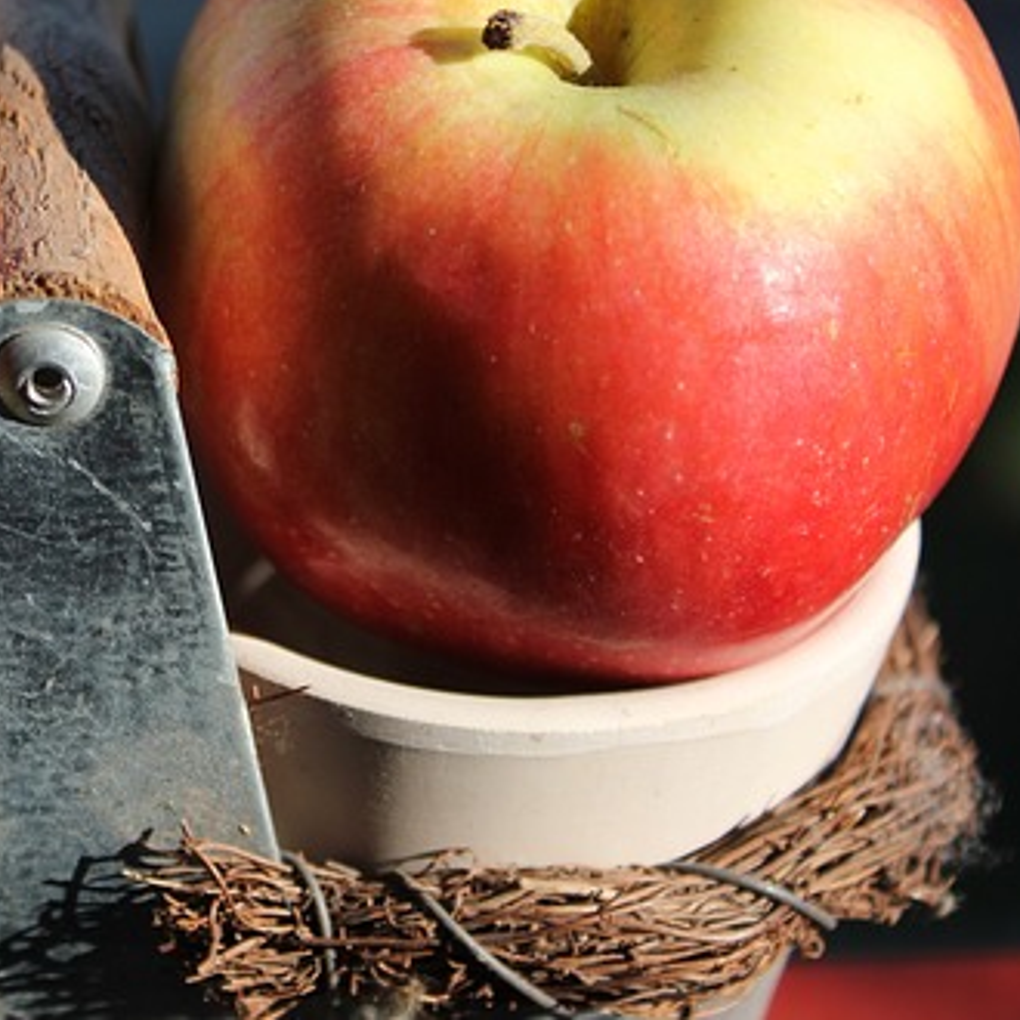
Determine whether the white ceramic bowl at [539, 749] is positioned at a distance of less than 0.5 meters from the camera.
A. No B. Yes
B
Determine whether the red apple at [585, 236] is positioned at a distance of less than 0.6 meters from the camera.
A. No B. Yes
B
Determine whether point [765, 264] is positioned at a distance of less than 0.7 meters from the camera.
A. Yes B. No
A
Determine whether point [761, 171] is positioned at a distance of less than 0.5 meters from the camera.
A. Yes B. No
A
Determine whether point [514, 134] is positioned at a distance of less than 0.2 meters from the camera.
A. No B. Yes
A
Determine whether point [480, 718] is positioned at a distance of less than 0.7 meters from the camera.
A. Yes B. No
A
